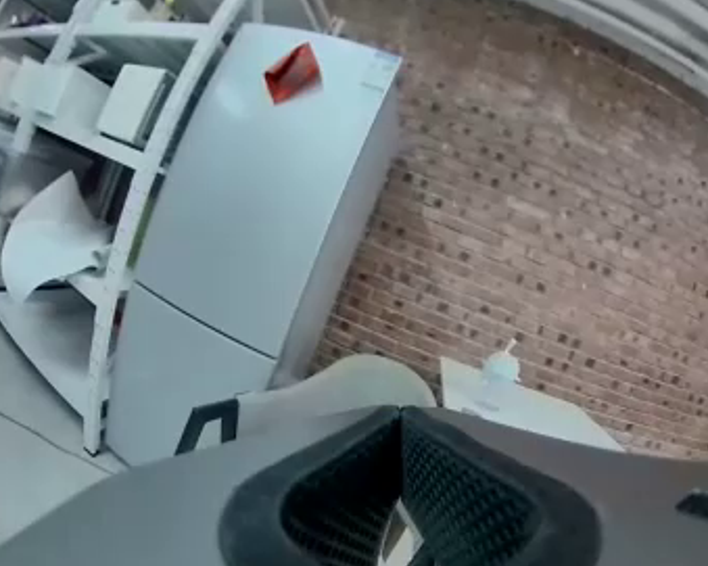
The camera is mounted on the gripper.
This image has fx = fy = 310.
the depth at the point at [155, 136] (centimetres)? Return JSON.
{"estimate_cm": 78.1}

From the camera, how far is the point at [211, 3] (centimetres)? Return JSON.
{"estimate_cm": 114.5}

How much extra distance from the camera does the point at [485, 182] have compared with the point at [189, 303] (centimetres)? Return JSON.
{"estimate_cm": 40.1}

Based on this photo, what's the distance between the point at [615, 406] and the point at [211, 3] (centimetres)? Return JSON.
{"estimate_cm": 271.1}

What depth does the camera see the point at [615, 406] at (centimetres)? Return JSON.
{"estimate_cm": 115.0}

From the camera, how far is the point at [387, 255] (centimetres)? Return JSON.
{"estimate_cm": 132.4}

